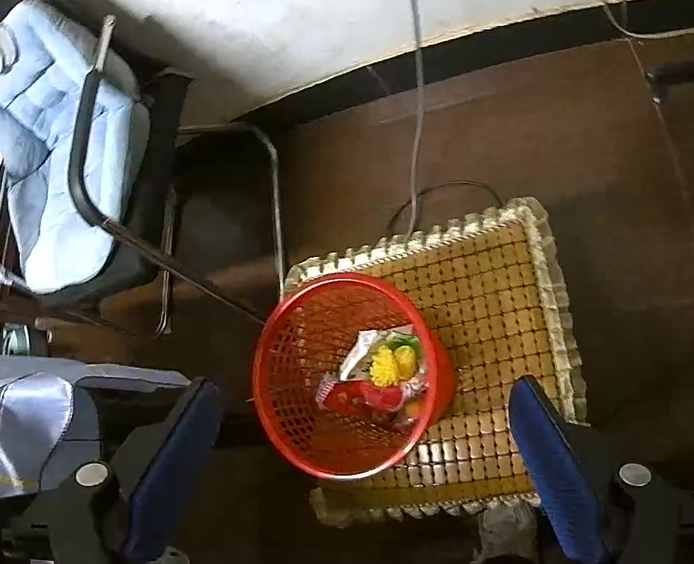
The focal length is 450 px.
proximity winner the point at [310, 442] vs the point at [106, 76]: The point at [310, 442]
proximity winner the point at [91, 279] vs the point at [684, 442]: The point at [684, 442]
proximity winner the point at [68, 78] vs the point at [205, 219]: The point at [68, 78]
